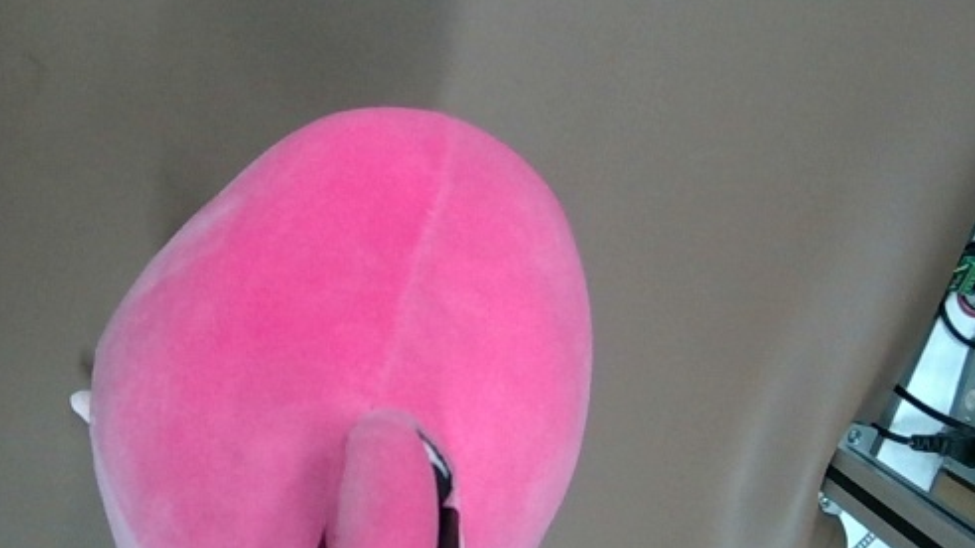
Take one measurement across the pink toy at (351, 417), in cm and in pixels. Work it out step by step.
Real size ~ 13.2 cm
Opposite edges: (138, 280), (541, 539)
Size in the image = sqrt((541 - 138)**2 + (539 - 280)**2) = 479 px
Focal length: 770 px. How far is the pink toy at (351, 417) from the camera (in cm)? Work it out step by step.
Depth = focal length * real size / size in the image = 770 * 13.2 / 479 = 21.2 cm
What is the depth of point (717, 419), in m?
0.601
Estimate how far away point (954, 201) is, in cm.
58.7
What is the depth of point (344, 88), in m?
0.504
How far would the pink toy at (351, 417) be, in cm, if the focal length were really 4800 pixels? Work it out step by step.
Depth = focal length * real size / size in the image = 4800 * 13.2 / 479 = 132.3 cm
